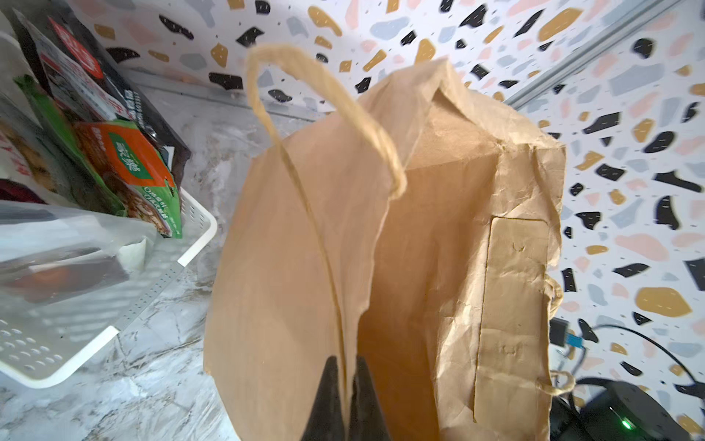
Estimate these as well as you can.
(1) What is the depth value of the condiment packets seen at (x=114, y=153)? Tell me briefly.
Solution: Looks like 9.4 inches.
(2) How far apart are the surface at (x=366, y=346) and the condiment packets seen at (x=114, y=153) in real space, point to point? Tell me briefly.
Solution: Roughly 11.8 inches in a straight line.
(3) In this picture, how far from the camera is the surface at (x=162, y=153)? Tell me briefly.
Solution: I'd estimate 9.2 inches.
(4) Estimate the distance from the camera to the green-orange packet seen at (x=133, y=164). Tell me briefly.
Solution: Its depth is about 9.6 inches.
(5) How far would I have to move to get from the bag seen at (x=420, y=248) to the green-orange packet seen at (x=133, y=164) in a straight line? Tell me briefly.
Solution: Straight line: 11.7 inches.
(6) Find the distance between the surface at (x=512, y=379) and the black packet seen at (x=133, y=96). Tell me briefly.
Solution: Straight line: 14.9 inches.
